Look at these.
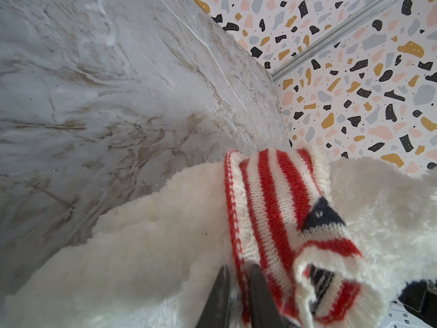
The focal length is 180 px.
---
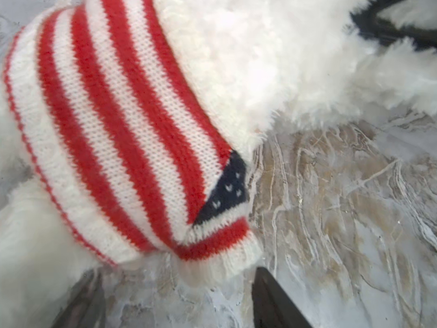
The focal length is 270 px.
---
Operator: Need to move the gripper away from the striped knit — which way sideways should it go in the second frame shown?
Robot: right
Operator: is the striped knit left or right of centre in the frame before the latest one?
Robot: right
